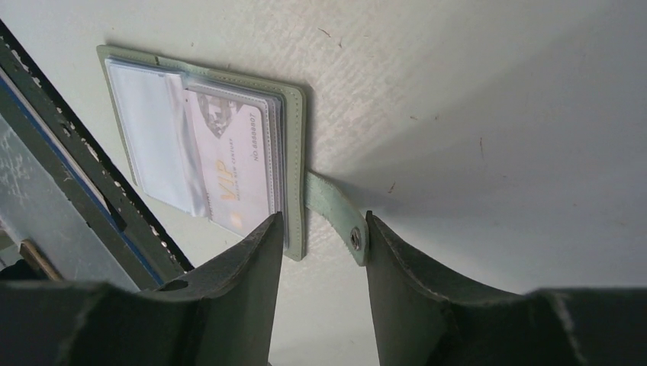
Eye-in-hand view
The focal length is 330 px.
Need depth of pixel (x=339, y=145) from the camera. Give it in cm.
It's about 15.0 cm away.
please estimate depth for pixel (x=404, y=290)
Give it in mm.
The camera is 71 mm from pixel (x=404, y=290).
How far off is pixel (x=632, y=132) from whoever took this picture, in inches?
It's 3.7 in away.
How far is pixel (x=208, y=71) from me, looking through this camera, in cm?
It's 16.8 cm away.
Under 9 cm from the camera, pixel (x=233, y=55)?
no
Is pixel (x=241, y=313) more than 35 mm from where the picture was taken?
yes
